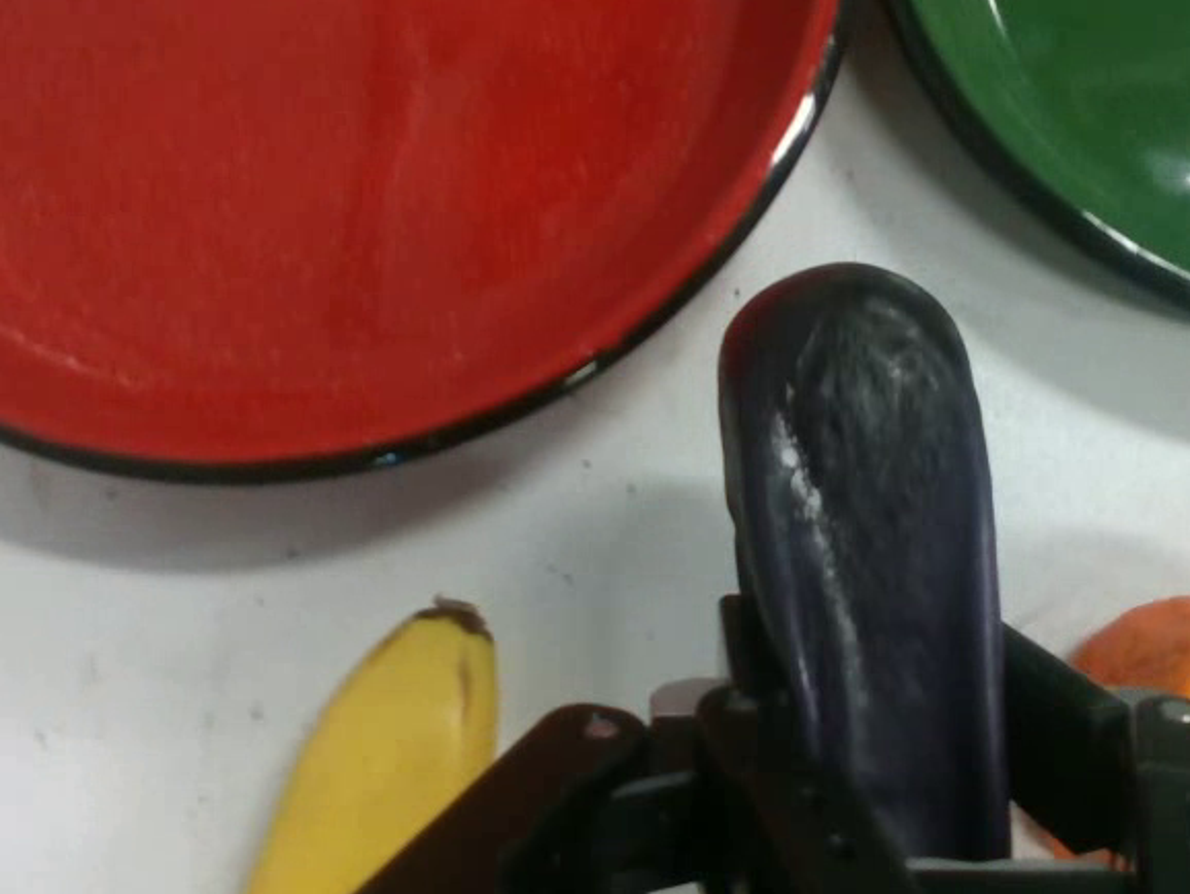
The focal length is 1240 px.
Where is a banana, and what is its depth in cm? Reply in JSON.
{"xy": [404, 732], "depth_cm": 23.1}
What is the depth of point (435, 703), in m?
0.233
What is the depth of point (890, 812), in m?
0.144
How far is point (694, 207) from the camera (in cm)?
24.9
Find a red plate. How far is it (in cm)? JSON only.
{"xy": [340, 204], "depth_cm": 27.4}
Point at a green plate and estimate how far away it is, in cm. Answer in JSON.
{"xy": [1133, 83], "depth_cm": 27.2}
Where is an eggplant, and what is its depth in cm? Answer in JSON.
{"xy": [849, 406], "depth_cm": 15.4}
